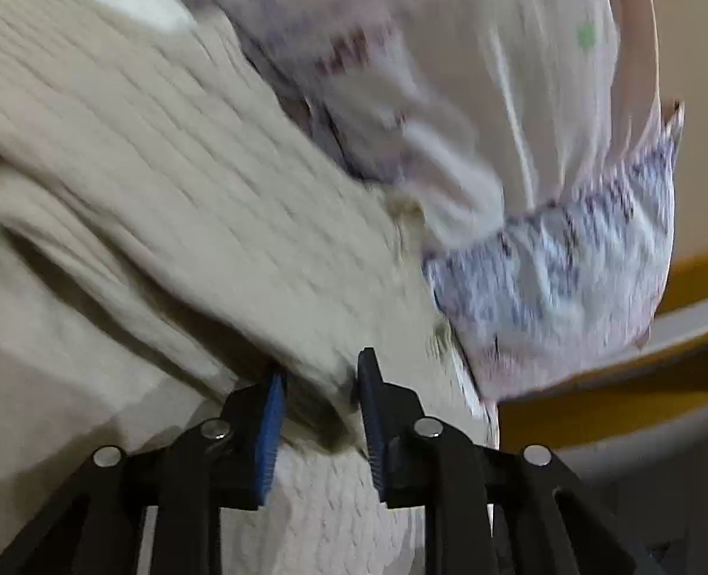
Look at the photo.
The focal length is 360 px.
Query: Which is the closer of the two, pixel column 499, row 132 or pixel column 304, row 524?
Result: pixel column 304, row 524
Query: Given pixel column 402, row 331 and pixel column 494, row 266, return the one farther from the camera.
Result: pixel column 494, row 266
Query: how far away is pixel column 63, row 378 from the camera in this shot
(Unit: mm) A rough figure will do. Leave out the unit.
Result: 70
